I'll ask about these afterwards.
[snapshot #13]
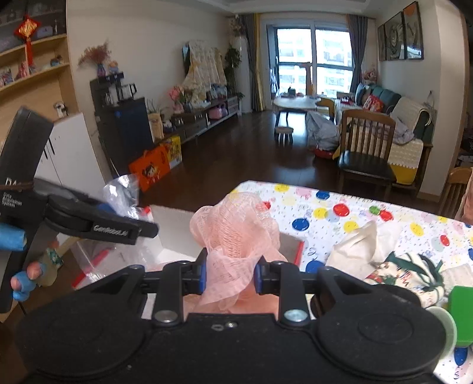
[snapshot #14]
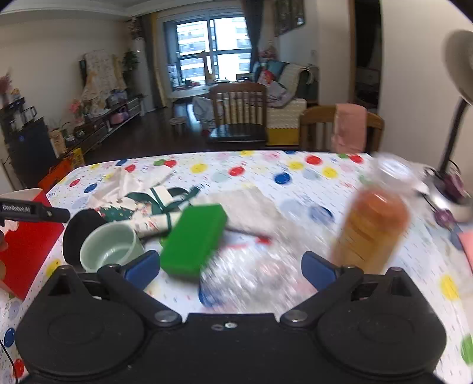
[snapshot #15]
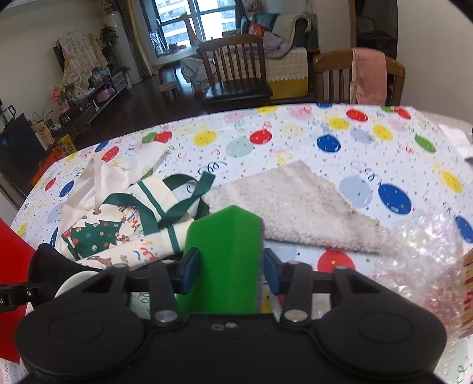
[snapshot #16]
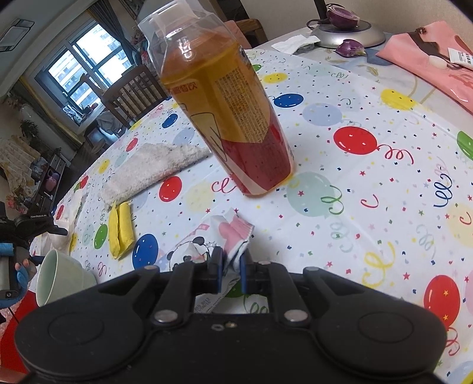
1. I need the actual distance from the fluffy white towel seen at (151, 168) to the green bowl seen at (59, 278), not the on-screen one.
roughly 0.7 ft
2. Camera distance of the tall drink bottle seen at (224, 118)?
The tall drink bottle seen at (224, 118) sits about 0.5 ft away.
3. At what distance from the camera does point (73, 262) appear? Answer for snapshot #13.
Close to 4.4 ft.
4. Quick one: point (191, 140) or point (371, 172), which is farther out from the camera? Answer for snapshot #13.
Point (191, 140) sits farther back.
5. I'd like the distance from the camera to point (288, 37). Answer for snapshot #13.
12.0 ft, roughly.
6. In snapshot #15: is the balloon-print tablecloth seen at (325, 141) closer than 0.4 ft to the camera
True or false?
False
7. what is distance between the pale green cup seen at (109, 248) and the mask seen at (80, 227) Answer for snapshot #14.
0.2 ft or so.
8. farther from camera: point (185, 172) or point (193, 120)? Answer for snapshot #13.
Point (193, 120), it's more distant.
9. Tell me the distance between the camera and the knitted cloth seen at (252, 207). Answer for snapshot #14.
About 1.2 ft from the camera.
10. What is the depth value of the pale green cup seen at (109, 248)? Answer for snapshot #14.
Somewhere near 0.9 ft.
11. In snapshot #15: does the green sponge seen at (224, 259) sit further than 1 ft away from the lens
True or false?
False
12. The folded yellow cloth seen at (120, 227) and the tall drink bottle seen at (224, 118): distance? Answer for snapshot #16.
It's about 0.7 ft.
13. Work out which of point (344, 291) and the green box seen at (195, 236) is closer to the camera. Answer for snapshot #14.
I'd say point (344, 291).
